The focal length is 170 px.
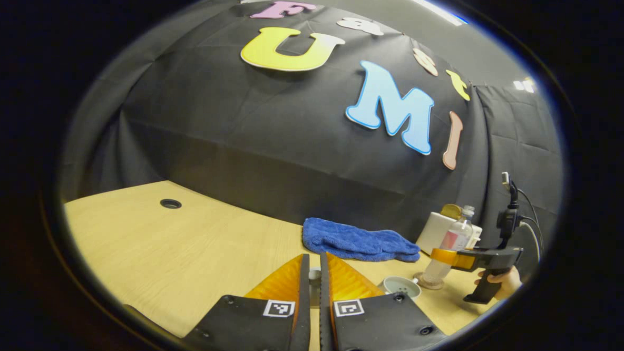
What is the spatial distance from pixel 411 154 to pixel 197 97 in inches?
30.69

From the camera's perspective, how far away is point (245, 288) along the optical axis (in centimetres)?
15.7

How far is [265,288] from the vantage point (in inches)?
2.99

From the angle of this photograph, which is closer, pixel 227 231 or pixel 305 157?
pixel 227 231

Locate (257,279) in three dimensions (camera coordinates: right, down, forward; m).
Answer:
(-0.077, 0.165, 0.185)

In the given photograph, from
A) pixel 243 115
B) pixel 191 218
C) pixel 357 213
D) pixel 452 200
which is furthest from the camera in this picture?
pixel 452 200

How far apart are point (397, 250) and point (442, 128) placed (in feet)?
1.974

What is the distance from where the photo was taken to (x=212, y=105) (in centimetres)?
42.5

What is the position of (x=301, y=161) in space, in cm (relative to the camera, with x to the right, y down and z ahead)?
(-3.1, -4.7, 48.0)

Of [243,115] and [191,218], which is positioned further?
[243,115]

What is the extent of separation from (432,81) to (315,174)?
78.3 centimetres

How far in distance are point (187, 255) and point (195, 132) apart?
42.9cm

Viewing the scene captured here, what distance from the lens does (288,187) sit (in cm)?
48.1

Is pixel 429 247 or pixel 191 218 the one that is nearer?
pixel 191 218

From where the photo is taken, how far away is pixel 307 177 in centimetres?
48.6

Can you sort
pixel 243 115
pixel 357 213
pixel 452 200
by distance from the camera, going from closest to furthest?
pixel 243 115
pixel 357 213
pixel 452 200

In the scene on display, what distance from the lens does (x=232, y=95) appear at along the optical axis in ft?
1.415

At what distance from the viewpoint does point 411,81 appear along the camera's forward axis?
1.706ft

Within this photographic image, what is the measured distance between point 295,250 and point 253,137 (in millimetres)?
358

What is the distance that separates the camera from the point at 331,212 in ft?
1.650

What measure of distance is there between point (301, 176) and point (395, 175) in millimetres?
313

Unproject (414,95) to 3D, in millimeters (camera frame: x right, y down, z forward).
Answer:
(415, -375, 521)

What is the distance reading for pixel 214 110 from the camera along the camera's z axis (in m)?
0.428
